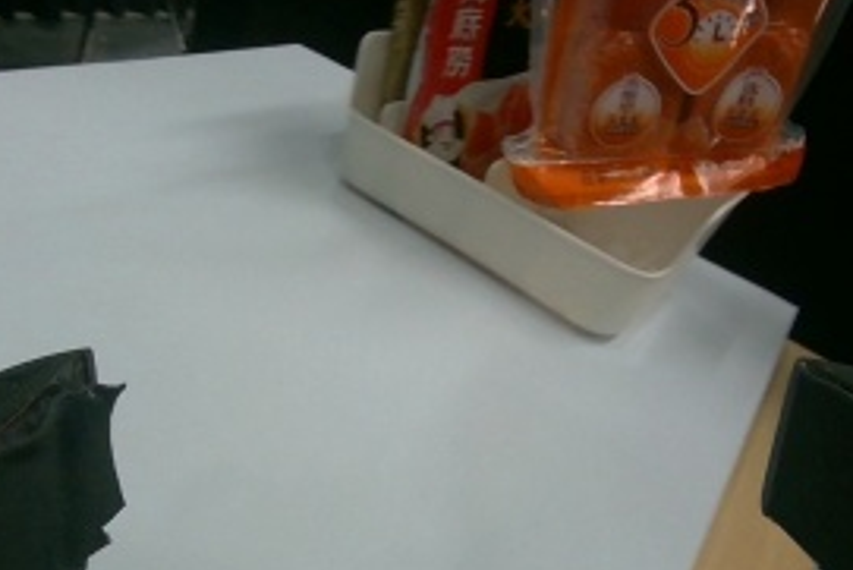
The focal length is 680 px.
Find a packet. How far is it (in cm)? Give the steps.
Pixel: (668, 55)
Edge pixels: (533, 92), (797, 92)
Size in the image = 797 - 533 = 264 px
Real size: about 13.4 cm
Depth = focal length * real size / size in the image = 680 * 13.4 / 264 = 34.5 cm
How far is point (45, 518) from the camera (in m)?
0.075
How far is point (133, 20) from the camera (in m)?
2.469
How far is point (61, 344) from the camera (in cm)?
27.7
